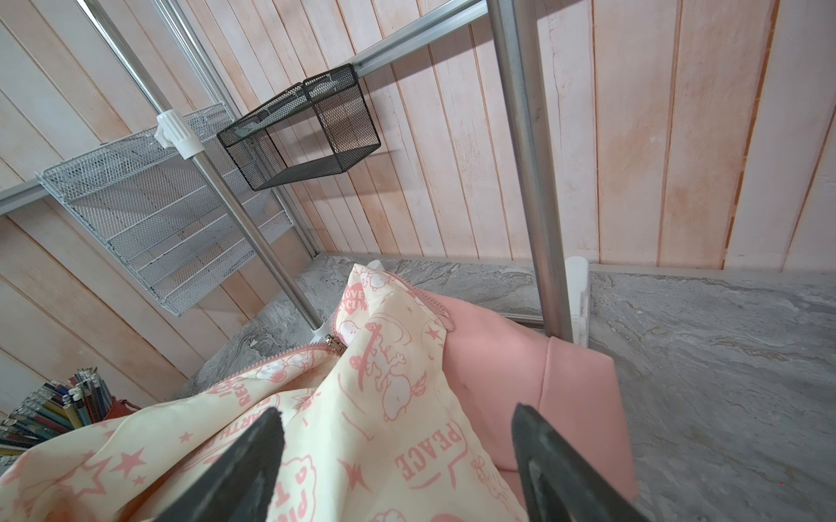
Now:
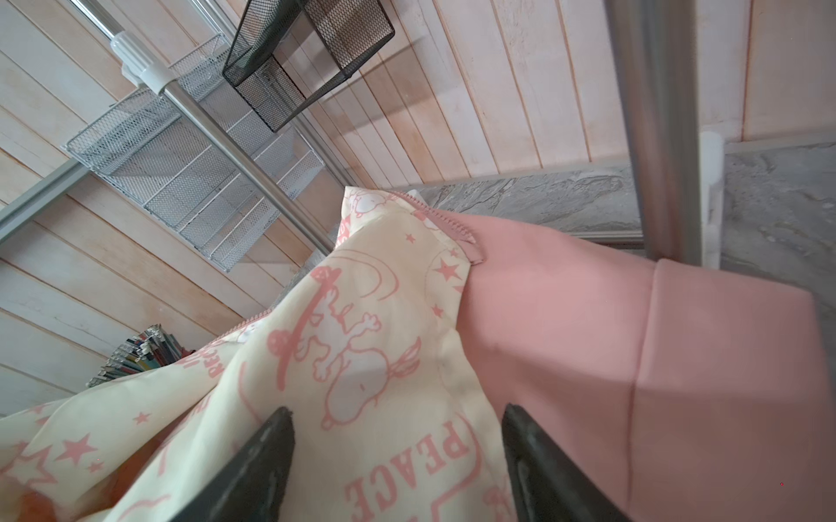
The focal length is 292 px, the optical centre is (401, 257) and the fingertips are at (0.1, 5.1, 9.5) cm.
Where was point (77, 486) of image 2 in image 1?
[119, 499]
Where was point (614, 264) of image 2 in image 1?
[529, 337]
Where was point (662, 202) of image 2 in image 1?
[551, 301]
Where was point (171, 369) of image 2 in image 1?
[208, 397]
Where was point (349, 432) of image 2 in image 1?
[394, 426]
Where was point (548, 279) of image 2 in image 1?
[495, 345]
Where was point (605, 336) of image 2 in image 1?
[526, 379]
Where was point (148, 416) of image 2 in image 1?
[190, 436]
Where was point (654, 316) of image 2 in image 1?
[549, 368]
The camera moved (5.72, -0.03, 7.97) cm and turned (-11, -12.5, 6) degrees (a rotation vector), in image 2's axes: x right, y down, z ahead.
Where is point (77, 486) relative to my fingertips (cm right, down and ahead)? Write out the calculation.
Same point in image 1: (119, 499)
Lens distortion: small
Without the rotation = (119, 499) rotated by (11, 12.5, -6) degrees = (262, 409)
Parallax in x = 262 − 77 = 185 px
Pixels from centre = 262 − 401 = -139 px
Depth = (focal length × move right − pixels from centre × move ahead) / parallax = (292 × 5.72 − (-139) × 7.97) / 185 = (1670.24 − (-1107.83)) / 185 = 2778.07 / 185 = 15.0 cm
Right of the camera ≈ -16.6 cm
Down from the camera ≈ 11.1 cm
From the fingertips = (right, down, depth) − fingertips = (-16.6, 11.1, 15.0) − (0.1, 5.1, 9.5) = (-16.7, 6.0, 5.5) cm
Would the fingertips close on that exact spot? no
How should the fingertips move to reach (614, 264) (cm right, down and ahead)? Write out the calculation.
Same point in image 1: (529, 337)
Lens distortion: small
Without the rotation = (529, 337) rotated by (11, 12.5, -6) degrees = (615, 267)
Parallax in y = 267 − 264 = 3 px, too small to triangulate
Depth ≈ 13.4 cm
Right of the camera = (x − centre x) × depth / focal length = (614 − 401) × 13.4 / 292 = 9.8 cm
Down from the camera = (y − centre y) × depth / focal length = (264 − 257) × 13.4 / 292 = 0.3 cm
From the fingertips = (right, down, depth) − fingertips = (9.8, 0.3, 13.4) − (0.1, 5.1, 9.5) = (9.7, -4.8, 3.9) cm
Would the fingertips close on that exact spot? no
